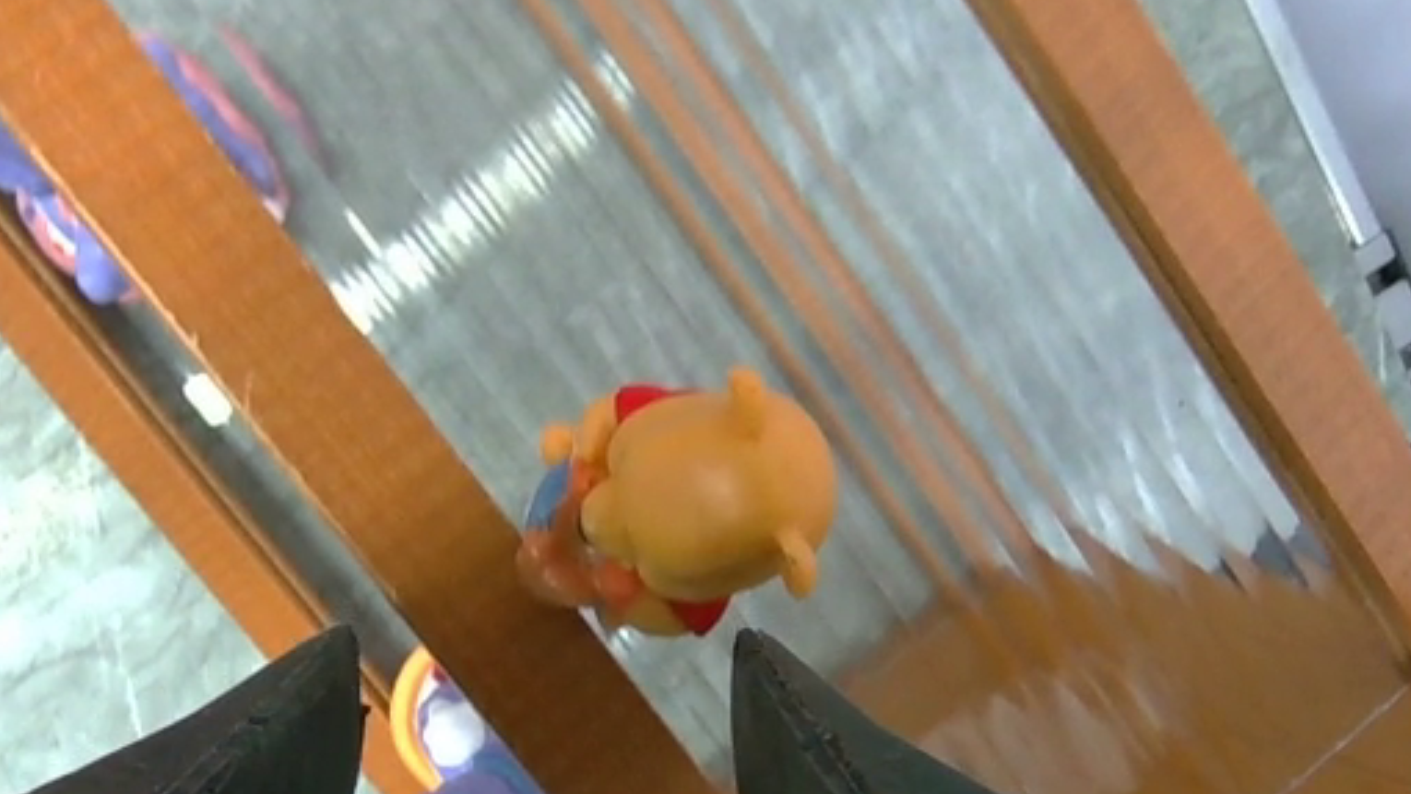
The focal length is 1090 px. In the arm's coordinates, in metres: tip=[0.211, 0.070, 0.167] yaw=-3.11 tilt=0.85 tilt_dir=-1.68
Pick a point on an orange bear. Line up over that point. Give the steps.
Orange bear: at (695, 499)
Spot straight below the gripper: (542, 658)
Gap right in the image ≈ 0.011 m
Gap up in the image ≈ 0.022 m
Image right, in the arm's axes = (cos(yaw), sin(yaw)) = (cos(-3.11), sin(-3.11)) = (-1.000, -0.032)
Image up, in the arm's axes = (-sin(yaw), cos(yaw)) = (0.032, -1.000)
Move = gap right · image right + gap up · image up = 0.011 · (-1.000, -0.032) + 0.022 · (0.032, -1.000) = (-0.010, -0.022) m
Target = tip + move = (0.211, 0.070) + (-0.010, -0.022) = (0.201, 0.048) m
Distance to move = √((-0.010)² + (-0.022)²) = 0.024 m
Lined up before the move (within 0.02 m)? 0.024 ≥ 0.02, so no
